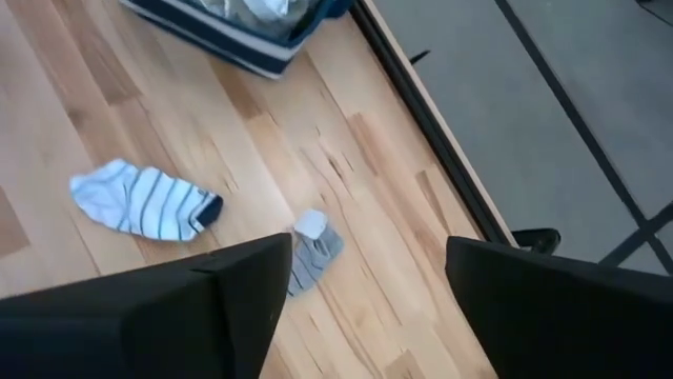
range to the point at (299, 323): 16.4 inches
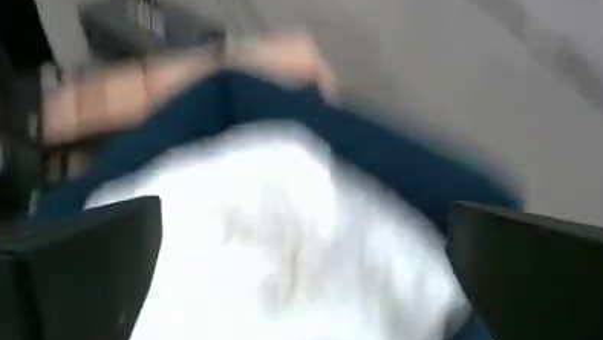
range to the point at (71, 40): 66.4 inches
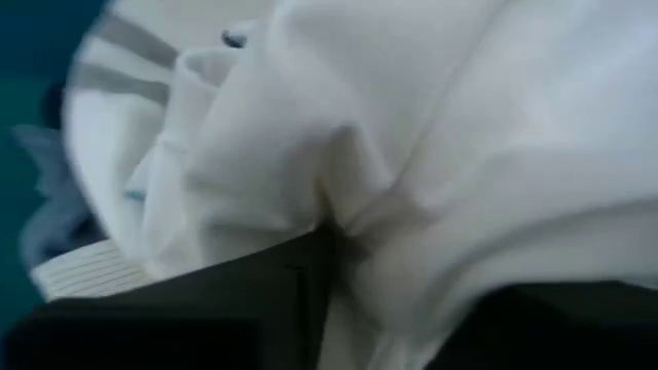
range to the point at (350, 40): 3.0 inches
